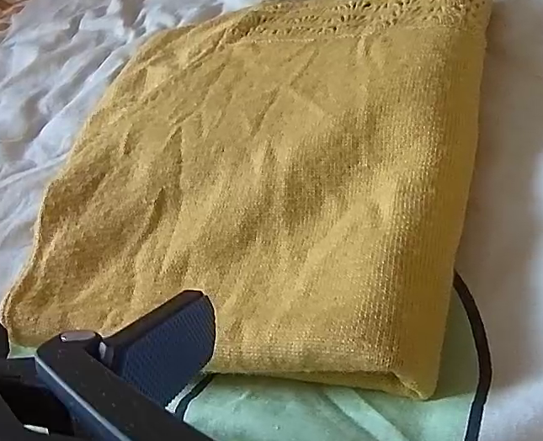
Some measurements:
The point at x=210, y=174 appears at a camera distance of 0.268 metres.
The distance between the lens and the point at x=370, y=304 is 0.189 metres.
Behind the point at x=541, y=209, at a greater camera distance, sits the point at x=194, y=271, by 0.034 metres.
